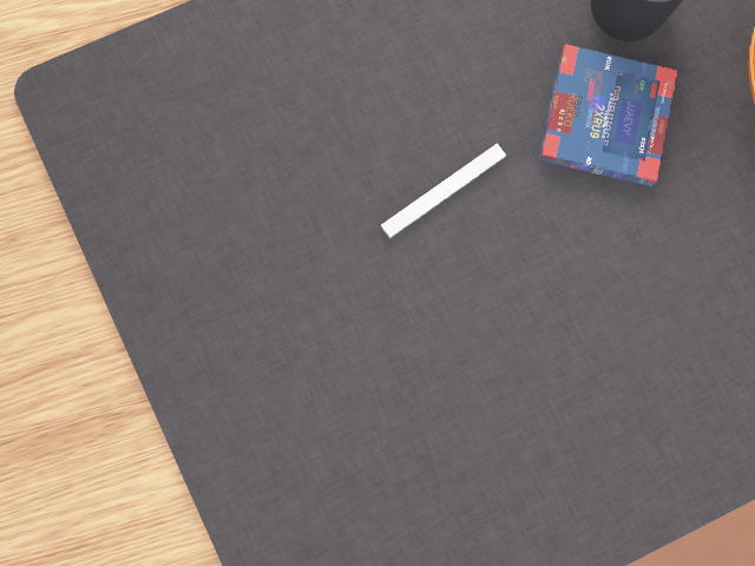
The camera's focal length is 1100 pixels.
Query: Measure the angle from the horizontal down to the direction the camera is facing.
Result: approx. 79 deg
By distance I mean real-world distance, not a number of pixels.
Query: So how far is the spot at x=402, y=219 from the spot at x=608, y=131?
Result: approx. 127 millimetres
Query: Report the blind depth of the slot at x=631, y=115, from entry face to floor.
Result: approx. 5 millimetres
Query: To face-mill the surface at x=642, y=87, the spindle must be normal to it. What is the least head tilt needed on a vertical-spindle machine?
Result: approx. 1 deg
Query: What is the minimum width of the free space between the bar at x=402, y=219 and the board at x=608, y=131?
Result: approx. 19 millimetres
